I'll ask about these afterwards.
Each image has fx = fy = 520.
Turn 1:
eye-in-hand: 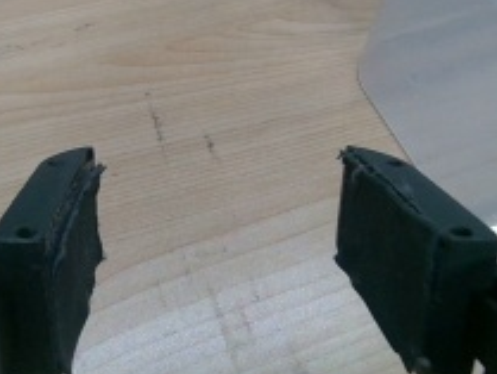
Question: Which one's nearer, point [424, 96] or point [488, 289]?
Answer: point [488, 289]

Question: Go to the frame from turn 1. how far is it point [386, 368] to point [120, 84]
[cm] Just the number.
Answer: 16.7

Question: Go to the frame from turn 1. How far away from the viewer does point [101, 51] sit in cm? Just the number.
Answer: 25.4

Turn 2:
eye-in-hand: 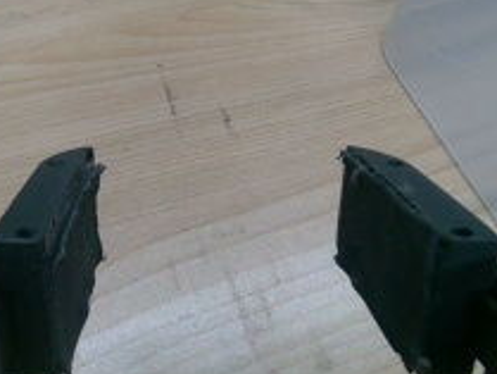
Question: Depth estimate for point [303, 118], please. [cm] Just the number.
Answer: 22.6

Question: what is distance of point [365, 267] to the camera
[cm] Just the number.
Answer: 9.9

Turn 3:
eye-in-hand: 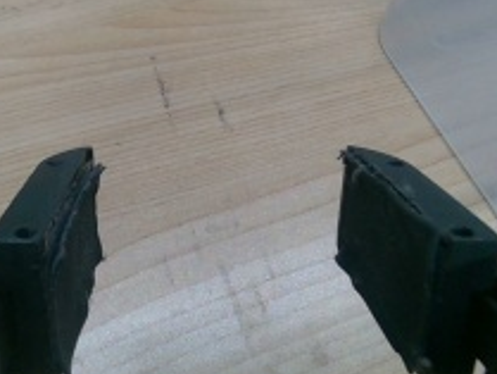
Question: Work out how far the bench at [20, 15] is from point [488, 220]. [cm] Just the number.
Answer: 22.0

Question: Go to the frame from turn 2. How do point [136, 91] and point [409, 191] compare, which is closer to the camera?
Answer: point [409, 191]

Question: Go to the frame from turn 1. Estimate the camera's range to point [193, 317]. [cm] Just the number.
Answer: 19.8

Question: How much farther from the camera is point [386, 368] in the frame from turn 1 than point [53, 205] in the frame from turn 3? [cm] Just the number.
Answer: 12.1

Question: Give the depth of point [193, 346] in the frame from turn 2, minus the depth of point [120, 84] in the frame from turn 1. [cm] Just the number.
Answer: -6.6

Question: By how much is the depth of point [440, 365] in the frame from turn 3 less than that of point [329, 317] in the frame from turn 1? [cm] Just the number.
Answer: 12.0

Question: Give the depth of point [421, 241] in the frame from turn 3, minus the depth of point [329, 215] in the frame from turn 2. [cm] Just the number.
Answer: -12.6

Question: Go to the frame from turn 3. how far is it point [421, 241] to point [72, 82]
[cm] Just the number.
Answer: 17.9

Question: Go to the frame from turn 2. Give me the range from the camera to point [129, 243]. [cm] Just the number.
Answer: 19.3

